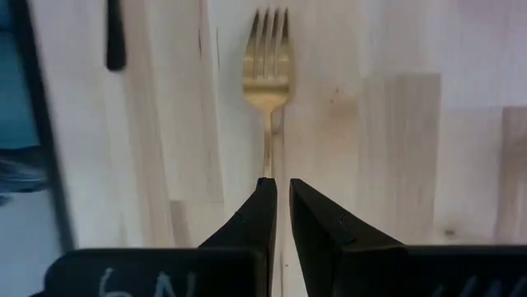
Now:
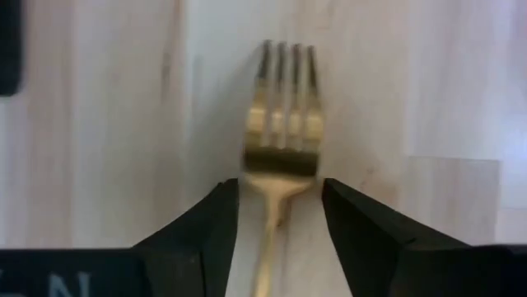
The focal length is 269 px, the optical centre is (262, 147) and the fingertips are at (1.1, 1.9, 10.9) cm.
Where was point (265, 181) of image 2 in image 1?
[258, 98]
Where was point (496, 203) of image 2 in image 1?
[439, 105]
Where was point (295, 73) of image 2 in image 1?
[273, 29]
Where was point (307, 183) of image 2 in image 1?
[285, 98]
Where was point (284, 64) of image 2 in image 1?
[267, 24]
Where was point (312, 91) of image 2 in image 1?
[283, 41]
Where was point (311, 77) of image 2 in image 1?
[284, 31]
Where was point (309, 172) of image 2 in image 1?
[285, 91]
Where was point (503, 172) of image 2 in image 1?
[443, 81]
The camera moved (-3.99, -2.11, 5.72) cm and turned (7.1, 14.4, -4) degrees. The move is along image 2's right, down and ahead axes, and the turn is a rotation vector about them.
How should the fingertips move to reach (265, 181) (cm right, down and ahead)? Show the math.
In image 1: (258, 98)
Lens distortion: small
With the camera's turn undone = (258, 98) rotated by (-7.1, -14.4, 4) degrees = (192, 128)
Parallax in x = 192 - 265 = -73 px
Pixels from centre = 192 - 262 = -70 px
Depth = (focal length * move right - pixels from centre * move ahead) / parallax = (269 * (-3.99) - (-70) * 5.72) / (-73) = (-1073.31 - (-400.4)) / (-73) = -672.91 / (-73) = 9.2 cm
Right of the camera = (x - centre x) * depth / focal length = (265 - 262) * 9.2 / 269 = 0.1 cm
Down from the camera = (y - centre y) * depth / focal length = (181 - 147) * 9.2 / 269 = 1.2 cm
Offset = (right, down, depth) - fingertips = (0.1, 1.2, 9.2) - (1.1, 1.9, 10.9) = (-1.0, -0.7, -1.7) cm
Is that point where the fingertips would close? maybe
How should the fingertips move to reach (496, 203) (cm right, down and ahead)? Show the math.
In image 1: (439, 105)
Lens distortion: small
With the camera's turn undone = (439, 105) rotated by (-7.1, -14.4, 4) degrees = (354, 150)
Parallax in x = 354 - 496 = -142 px
Pixels from centre = 354 - 262 = 92 px
Depth = (focal length * move right - pixels from centre * move ahead) / parallax = (269 * (-3.99) - 92 * 5.72) / (-142) = (-1073.31 - 526.24) / (-142) = -1599.55 / (-142) = 11.3 cm
Right of the camera ≈ 10.0 cm
Down from the camera ≈ 2.4 cm
Offset = (right, down, depth) - fingertips = (10.0, 2.4, 11.3) - (1.1, 1.9, 10.9) = (8.9, 0.5, 0.4) cm
Is that point where the fingertips would close? no
